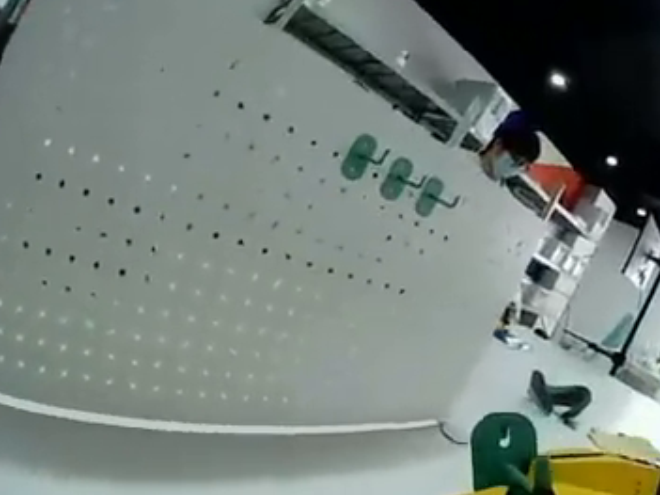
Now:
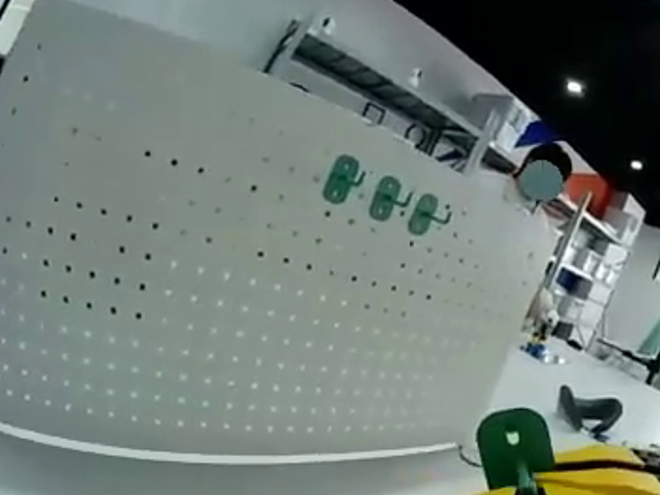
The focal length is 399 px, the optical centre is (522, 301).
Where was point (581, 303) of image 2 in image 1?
[547, 293]
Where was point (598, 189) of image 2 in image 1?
[572, 181]
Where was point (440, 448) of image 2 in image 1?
[423, 425]
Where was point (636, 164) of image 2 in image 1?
[611, 160]
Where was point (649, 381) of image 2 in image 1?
[613, 372]
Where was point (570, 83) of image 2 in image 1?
[555, 76]
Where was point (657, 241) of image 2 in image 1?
[626, 237]
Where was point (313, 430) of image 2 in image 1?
[306, 402]
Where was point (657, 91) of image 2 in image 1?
[640, 91]
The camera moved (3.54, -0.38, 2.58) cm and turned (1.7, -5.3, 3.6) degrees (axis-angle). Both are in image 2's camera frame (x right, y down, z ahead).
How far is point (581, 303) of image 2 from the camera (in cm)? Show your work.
Match in image 1: (547, 293)
Lens distortion: small
With the camera's turn undone = (547, 293) rotated by (-1.7, 5.3, -3.6) degrees = (584, 302)
Shift in x = 584 - 581 = 3 px, too small to triangulate
Depth by eye: about 472.1 cm
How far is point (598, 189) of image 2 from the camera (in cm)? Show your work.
Match in image 1: (572, 181)
Lens distortion: small
With the camera's turn undone = (572, 181) rotated by (-1.7, 5.3, -3.6) degrees = (602, 188)
Shift in x = 602 - 598 = 4 px, too small to triangulate
Depth by eye: about 482.5 cm
